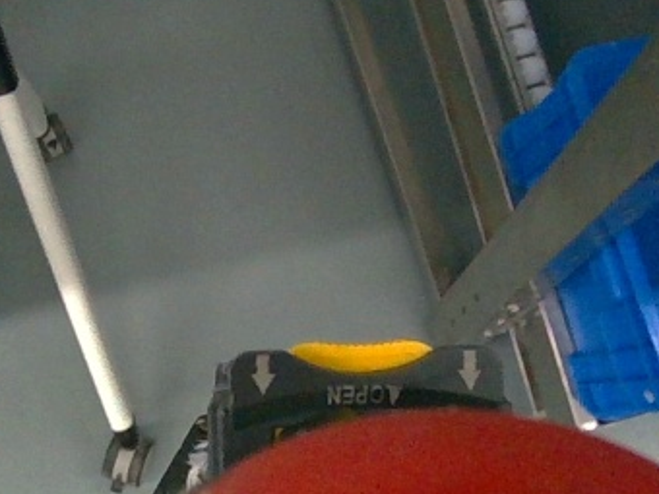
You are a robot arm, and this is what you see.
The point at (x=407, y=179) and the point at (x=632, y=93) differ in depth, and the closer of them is the point at (x=632, y=93).
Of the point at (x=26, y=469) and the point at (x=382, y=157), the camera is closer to the point at (x=26, y=469).
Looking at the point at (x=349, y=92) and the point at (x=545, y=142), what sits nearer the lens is the point at (x=545, y=142).
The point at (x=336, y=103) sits 1125mm from the camera.
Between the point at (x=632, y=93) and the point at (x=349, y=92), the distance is 711mm.
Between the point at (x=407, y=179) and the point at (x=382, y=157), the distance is 92mm.
